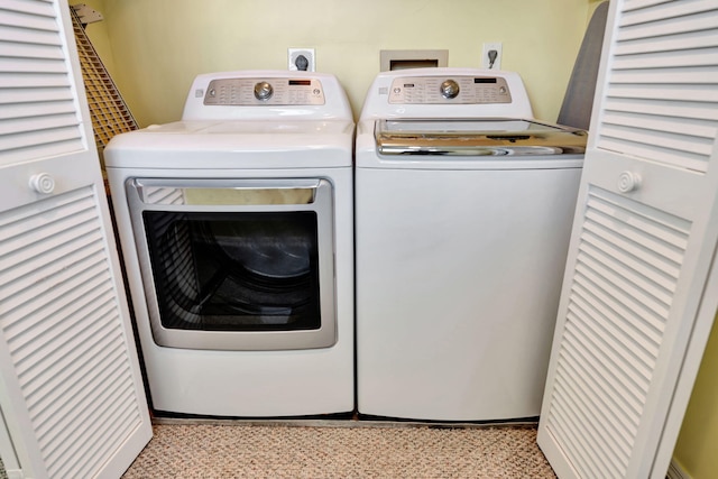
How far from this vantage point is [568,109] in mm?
1525

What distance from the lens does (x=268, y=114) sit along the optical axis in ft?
4.62

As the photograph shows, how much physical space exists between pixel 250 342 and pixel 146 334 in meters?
0.29

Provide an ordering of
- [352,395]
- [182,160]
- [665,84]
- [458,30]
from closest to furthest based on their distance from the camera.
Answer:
[665,84] < [182,160] < [352,395] < [458,30]

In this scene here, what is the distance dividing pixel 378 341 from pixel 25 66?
0.96 metres

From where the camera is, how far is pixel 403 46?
1.59m

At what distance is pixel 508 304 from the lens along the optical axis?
1.10 metres

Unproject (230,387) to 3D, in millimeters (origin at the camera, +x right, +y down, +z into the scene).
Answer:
(-366, 422, 1214)

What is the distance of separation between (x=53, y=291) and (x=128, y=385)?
0.36 metres

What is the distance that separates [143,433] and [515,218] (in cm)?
114

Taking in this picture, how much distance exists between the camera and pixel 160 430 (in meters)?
1.26

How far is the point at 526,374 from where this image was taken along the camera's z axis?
1184mm

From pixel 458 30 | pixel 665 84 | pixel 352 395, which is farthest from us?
pixel 458 30

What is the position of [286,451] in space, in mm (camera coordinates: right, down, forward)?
(-204, 598, 1200)

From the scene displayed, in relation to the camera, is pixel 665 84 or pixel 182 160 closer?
pixel 665 84

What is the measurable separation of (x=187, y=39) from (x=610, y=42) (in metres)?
1.43

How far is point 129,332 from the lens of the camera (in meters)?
1.07

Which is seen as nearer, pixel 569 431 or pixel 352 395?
pixel 569 431

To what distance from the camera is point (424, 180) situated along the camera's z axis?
985 millimetres

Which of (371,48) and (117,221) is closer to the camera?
(117,221)

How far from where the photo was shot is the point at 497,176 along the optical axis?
3.21 feet

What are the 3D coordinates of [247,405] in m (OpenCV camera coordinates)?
(-0.33, 0.48, 1.24)

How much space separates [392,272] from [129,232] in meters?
0.66
